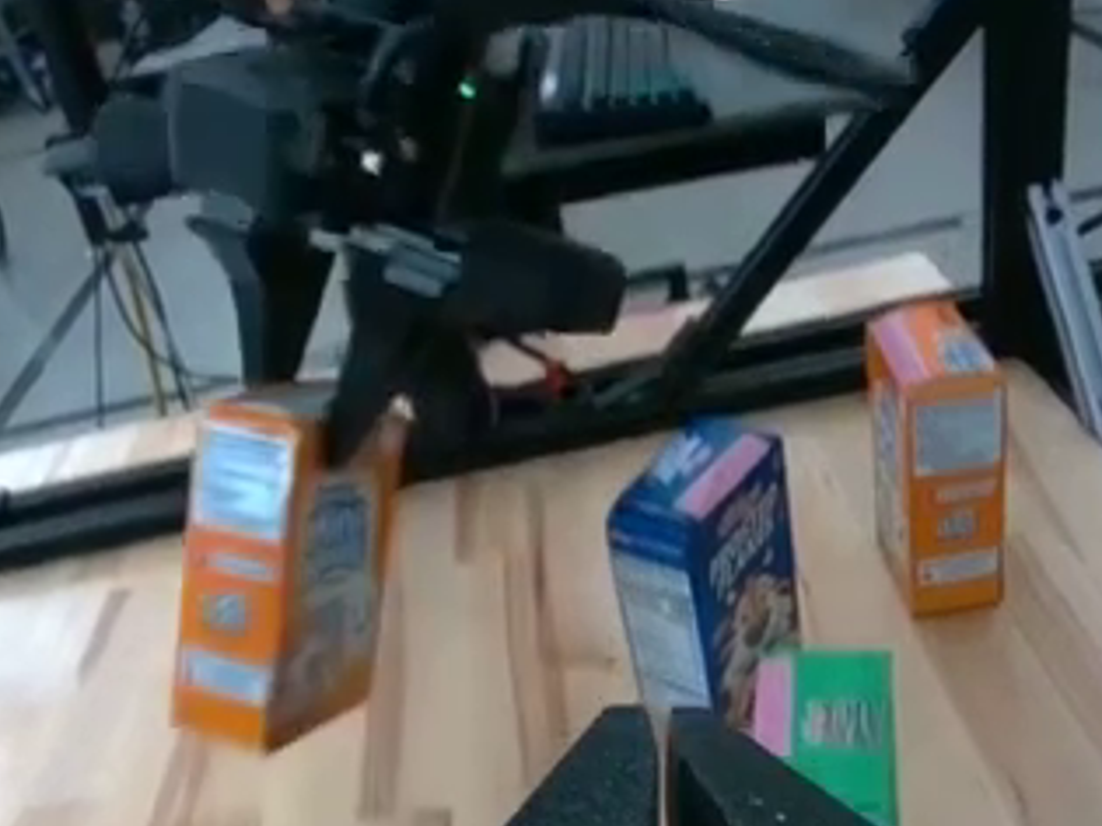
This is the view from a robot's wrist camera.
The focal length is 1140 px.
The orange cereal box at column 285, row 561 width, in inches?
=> about 3.1 in
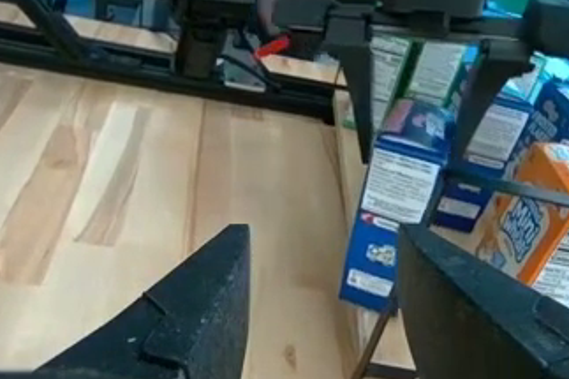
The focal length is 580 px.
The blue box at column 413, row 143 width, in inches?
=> about 1.5 in
